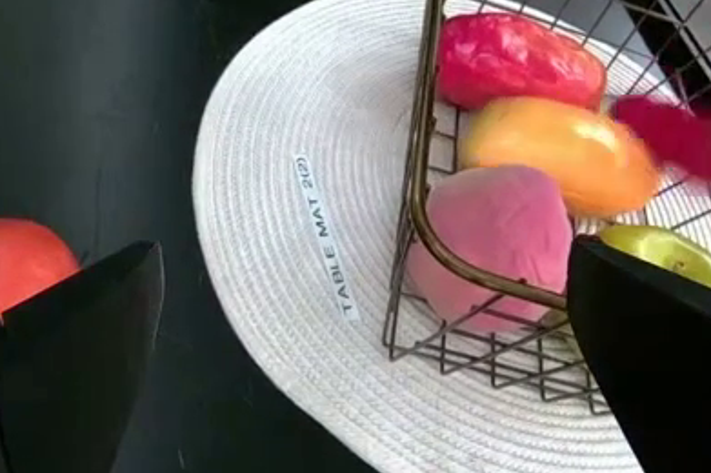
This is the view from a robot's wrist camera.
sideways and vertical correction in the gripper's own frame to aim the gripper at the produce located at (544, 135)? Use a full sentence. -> It's 107 mm right and 36 mm down in the gripper's frame.
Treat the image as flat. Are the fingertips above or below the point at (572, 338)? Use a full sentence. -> The fingertips appear above the point at (572, 338) in the image.
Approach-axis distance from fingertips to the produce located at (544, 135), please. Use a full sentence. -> The axial distance from the jaws to the produce located at (544, 135) is 205 mm.
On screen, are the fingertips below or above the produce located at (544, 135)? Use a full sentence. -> In the camera image, the fingertips are below the produce located at (544, 135).
